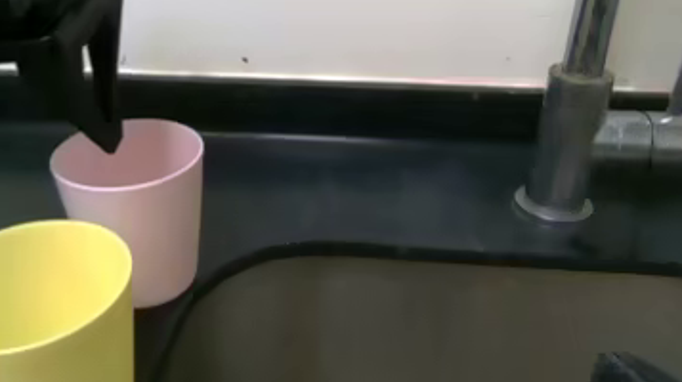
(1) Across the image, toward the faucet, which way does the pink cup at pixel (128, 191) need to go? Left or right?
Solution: Right
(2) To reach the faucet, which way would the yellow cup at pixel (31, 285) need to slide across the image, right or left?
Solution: Right
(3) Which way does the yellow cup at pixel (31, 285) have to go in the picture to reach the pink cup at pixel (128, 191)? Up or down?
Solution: Up
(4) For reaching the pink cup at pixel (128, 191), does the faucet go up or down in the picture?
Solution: Down
